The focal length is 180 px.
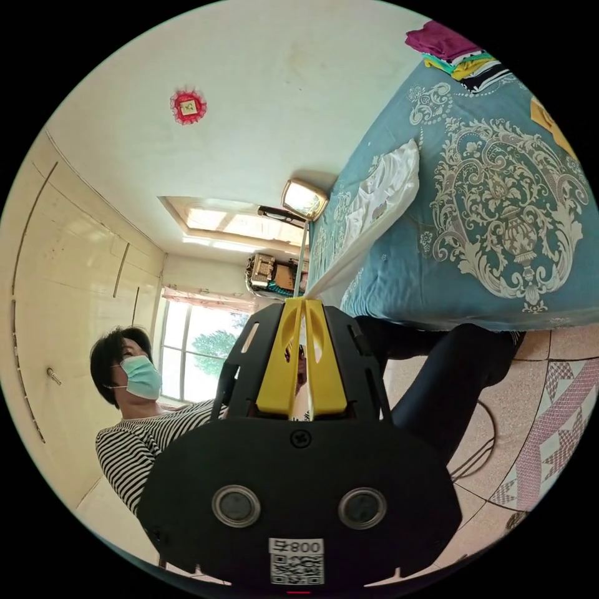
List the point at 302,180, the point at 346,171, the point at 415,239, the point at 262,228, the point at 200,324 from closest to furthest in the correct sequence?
the point at 415,239 < the point at 346,171 < the point at 302,180 < the point at 262,228 < the point at 200,324

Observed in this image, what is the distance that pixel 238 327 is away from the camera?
152.45 inches

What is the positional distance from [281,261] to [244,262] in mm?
914

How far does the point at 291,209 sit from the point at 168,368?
4633mm

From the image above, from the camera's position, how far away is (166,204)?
5.637 ft

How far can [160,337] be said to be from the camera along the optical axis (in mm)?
3524

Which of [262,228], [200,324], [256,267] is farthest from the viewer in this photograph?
[200,324]

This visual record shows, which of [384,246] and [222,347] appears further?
[222,347]

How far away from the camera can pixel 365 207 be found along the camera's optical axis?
747mm

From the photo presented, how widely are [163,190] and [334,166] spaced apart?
187.8 centimetres

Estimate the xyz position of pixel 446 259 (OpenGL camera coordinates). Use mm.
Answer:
(347, 106, -327)

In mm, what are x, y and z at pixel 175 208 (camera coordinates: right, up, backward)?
(-1798, 1364, -1906)

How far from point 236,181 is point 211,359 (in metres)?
3.836

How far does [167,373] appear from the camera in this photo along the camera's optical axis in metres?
3.560

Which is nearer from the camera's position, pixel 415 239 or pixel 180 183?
pixel 415 239

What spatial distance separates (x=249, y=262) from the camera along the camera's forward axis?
3.216 metres

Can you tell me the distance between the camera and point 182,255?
349.1 centimetres

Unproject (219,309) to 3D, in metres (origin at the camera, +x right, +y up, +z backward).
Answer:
(-1.825, -0.118, -3.682)

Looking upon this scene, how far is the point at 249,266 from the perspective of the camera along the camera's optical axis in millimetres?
3168

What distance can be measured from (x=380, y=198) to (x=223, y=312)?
395.5 centimetres

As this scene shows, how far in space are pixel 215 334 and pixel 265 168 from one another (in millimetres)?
3649

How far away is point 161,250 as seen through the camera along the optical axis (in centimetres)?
320.3

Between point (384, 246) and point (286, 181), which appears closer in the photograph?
point (384, 246)
